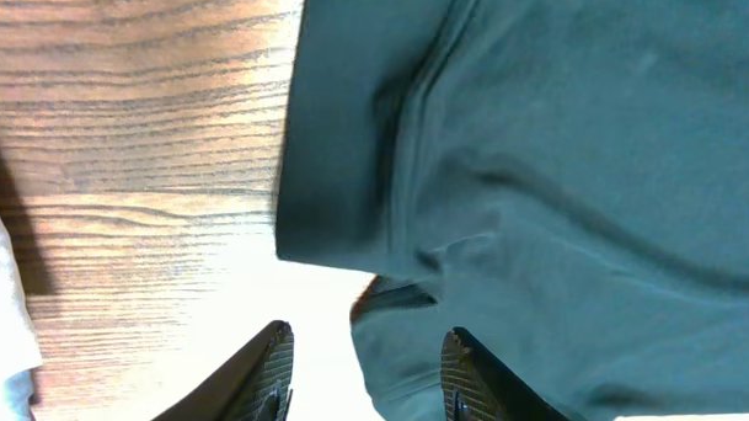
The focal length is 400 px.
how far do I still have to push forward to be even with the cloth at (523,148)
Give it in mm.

116

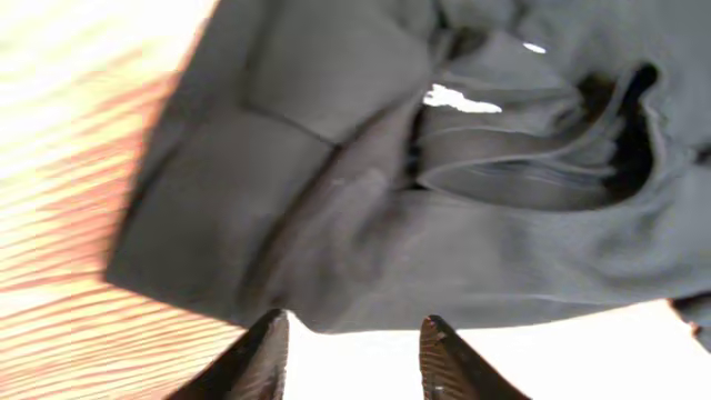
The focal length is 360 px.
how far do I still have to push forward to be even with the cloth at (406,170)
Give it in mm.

105

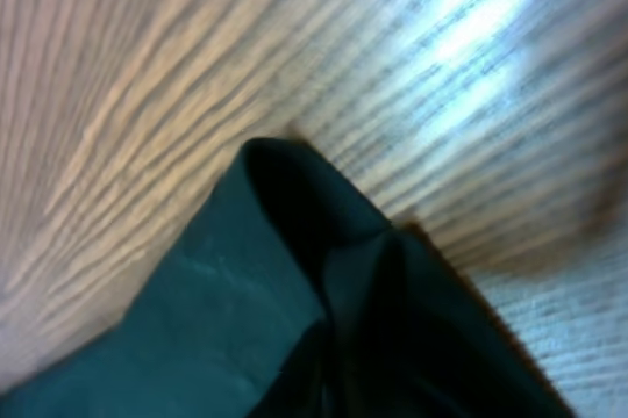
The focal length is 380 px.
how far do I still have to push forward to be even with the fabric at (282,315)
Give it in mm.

32

